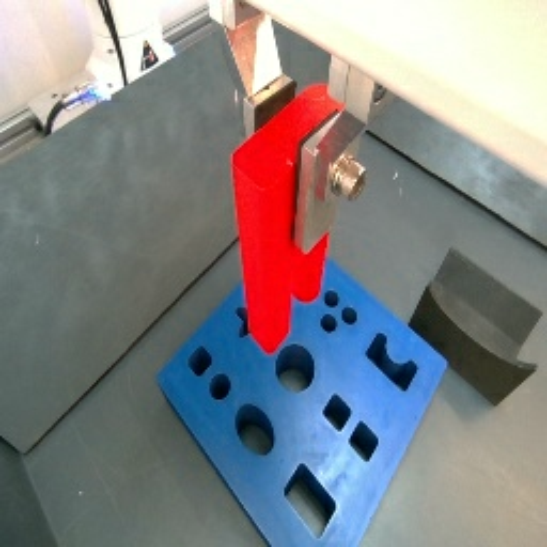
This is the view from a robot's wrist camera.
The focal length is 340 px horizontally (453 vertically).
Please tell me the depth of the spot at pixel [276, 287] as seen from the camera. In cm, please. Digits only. 17
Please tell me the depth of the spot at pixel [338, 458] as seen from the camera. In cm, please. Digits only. 32
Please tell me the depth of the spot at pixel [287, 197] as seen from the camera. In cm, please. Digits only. 13
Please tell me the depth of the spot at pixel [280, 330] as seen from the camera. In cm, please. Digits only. 20
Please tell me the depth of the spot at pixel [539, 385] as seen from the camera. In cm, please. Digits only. 40
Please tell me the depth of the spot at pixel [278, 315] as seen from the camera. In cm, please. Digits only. 18
